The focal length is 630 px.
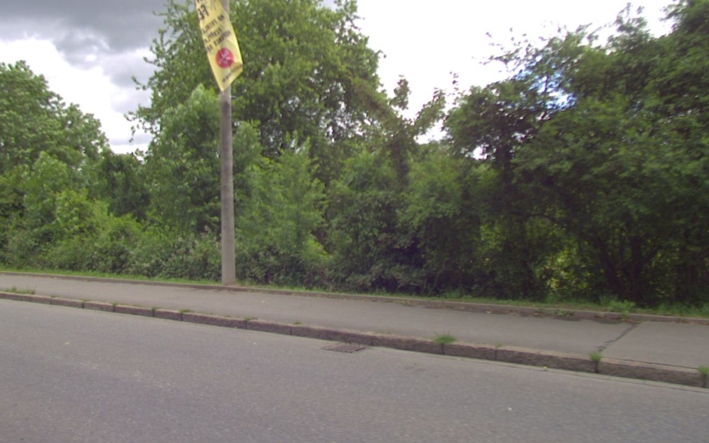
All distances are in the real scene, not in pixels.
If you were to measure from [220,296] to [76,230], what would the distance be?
12.1 metres

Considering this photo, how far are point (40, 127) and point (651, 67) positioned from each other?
42959 millimetres

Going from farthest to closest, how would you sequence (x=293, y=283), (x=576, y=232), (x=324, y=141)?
(x=324, y=141) → (x=293, y=283) → (x=576, y=232)

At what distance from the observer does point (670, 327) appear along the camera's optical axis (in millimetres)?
8103

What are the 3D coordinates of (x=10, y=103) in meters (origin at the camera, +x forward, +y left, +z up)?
(42.59, 24.74, 8.28)

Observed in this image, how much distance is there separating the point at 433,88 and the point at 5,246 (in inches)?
735

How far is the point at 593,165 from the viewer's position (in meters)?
9.28

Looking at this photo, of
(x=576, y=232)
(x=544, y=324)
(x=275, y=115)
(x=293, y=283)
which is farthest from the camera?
(x=275, y=115)

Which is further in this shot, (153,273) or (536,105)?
(153,273)

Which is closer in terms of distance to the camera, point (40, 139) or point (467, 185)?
point (467, 185)

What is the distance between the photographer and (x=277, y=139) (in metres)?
26.2

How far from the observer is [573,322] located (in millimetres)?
8683

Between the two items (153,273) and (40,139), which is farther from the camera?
(40,139)

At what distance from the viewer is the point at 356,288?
13081 millimetres

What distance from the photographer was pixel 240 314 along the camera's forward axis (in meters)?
9.92

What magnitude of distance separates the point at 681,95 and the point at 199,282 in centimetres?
1039

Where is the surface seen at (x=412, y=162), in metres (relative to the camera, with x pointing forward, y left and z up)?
(12.31, -1.08, 1.10)

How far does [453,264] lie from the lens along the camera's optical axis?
1160cm

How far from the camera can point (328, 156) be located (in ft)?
91.6

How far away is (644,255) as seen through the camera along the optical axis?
11.4m

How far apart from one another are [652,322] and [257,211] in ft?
33.1

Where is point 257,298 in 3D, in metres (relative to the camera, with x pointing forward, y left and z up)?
(11.87, 1.86, -1.42)

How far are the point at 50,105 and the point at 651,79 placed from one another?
4791 centimetres
